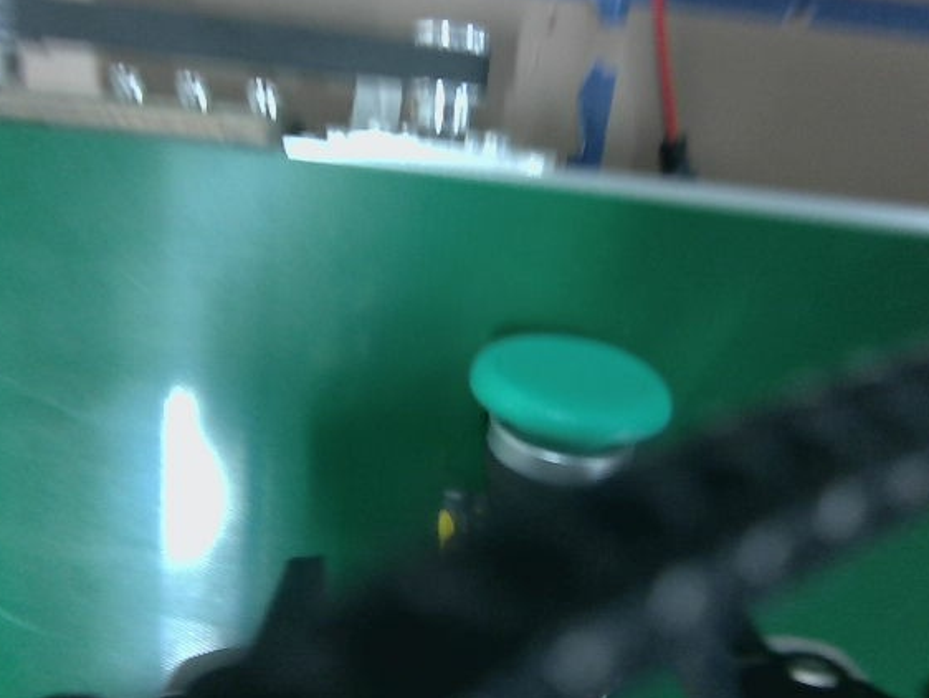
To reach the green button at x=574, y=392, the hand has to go right.
